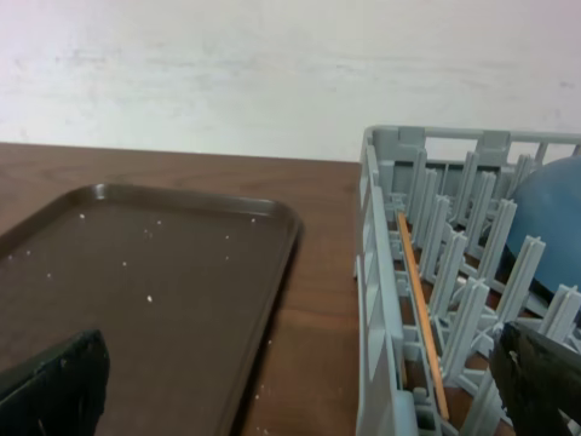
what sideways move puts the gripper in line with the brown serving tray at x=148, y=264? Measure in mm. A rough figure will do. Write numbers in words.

one hundred forty-six millimetres left

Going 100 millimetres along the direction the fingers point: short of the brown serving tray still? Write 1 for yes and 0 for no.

1

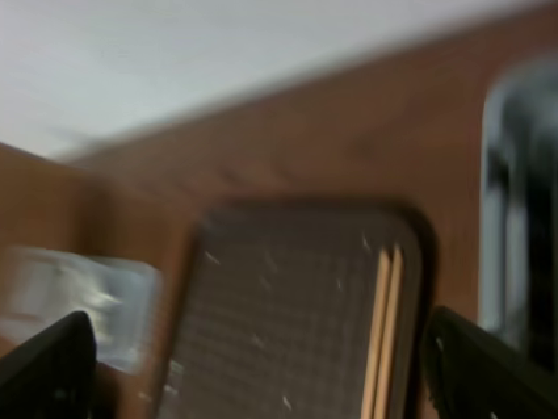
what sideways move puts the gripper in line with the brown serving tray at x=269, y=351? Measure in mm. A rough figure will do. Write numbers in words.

fifteen millimetres right

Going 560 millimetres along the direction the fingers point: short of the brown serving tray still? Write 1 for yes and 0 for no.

0

